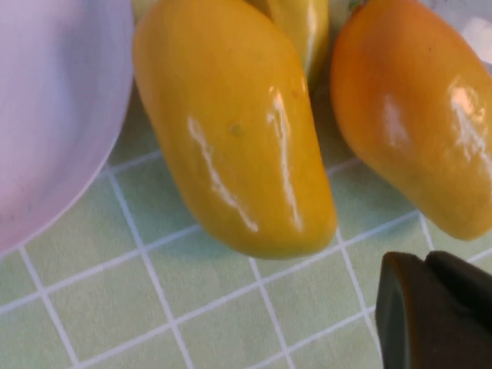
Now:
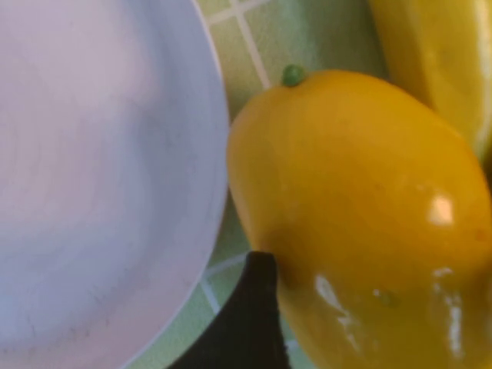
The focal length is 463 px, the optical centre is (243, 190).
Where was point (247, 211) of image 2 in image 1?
[144, 87]
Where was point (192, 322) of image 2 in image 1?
[102, 211]
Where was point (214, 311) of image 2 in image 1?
[120, 205]
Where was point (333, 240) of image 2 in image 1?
[200, 87]
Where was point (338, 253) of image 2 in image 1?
[203, 95]
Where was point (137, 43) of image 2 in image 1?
out of view
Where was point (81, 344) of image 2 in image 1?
[6, 229]
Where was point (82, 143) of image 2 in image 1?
[17, 58]
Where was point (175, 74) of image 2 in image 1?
[93, 10]
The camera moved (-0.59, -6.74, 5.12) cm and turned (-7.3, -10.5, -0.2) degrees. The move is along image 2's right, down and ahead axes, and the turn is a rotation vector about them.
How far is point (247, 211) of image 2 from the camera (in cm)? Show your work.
Same point in image 1: (144, 87)
Lens distortion: small
With the camera's turn undone = (144, 87) rotated by (7.3, 10.5, 0.2) degrees = (229, 26)
Shift in y = 26 - 211 = -185 px
Pixels from centre = 26 - 190 = -164 px
Depth = (focal length * move down - pixels from centre * move ahead) / shift = (463 * (-6.74) - (-164) * 5.12) / (-185) = (-3120.62 - (-839.68)) / (-185) = -2280.94 / (-185) = 12.3 cm
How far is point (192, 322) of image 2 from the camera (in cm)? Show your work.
Same point in image 1: (102, 211)
Lens distortion: small
With the camera's turn undone = (102, 211) rotated by (7.3, 10.5, 0.2) degrees = (191, 152)
Shift in y = 152 - 322 = -170 px
Pixels from centre = 152 - 190 = -38 px
Depth = (focal length * move down - pixels from centre * move ahead) / shift = (463 * (-6.74) - (-38) * 5.12) / (-170) = (-3120.62 - (-194.56)) / (-170) = -2926.06 / (-170) = 17.2 cm
